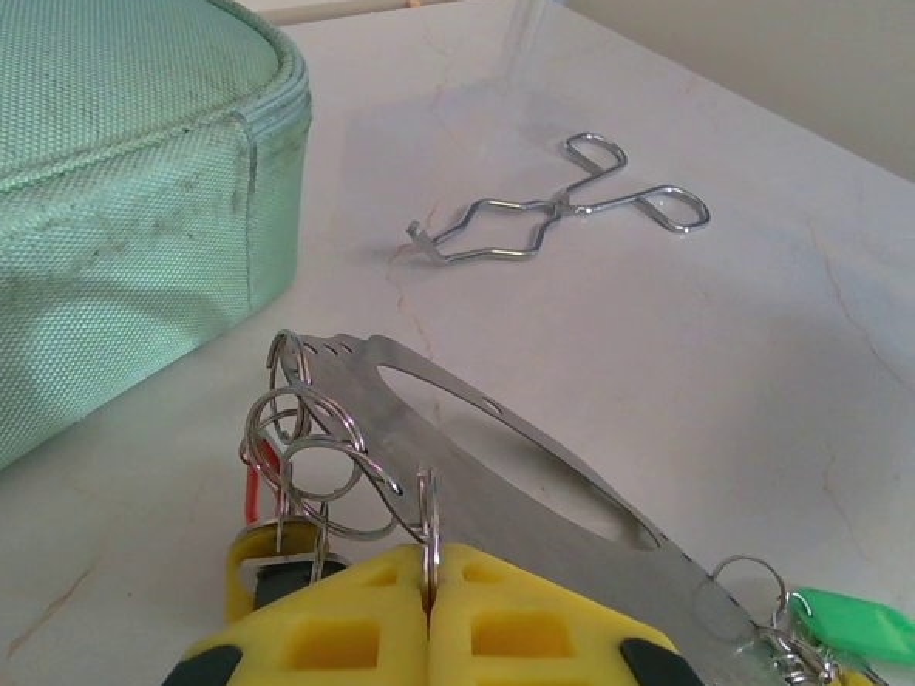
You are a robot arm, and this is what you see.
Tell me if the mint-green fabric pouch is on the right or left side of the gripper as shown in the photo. left
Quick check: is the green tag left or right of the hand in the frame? right
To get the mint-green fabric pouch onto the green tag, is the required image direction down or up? down
